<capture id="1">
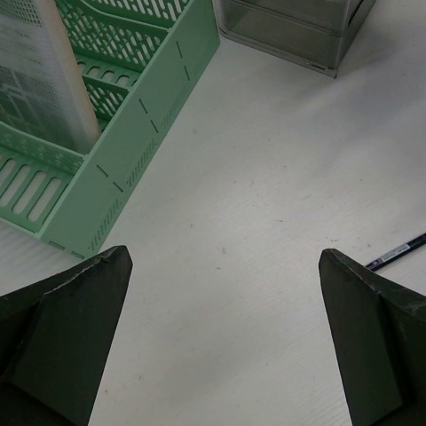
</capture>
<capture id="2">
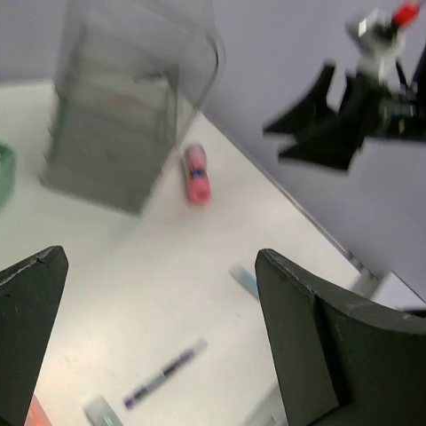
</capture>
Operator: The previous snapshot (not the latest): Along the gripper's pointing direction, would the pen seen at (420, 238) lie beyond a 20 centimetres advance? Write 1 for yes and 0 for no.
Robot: 0
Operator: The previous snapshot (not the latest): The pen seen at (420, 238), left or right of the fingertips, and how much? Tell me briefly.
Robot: Roughly 18.3 centimetres right for the pen seen at (420, 238).
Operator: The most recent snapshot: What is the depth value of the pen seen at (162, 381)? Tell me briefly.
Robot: I'd say 44.6 centimetres.
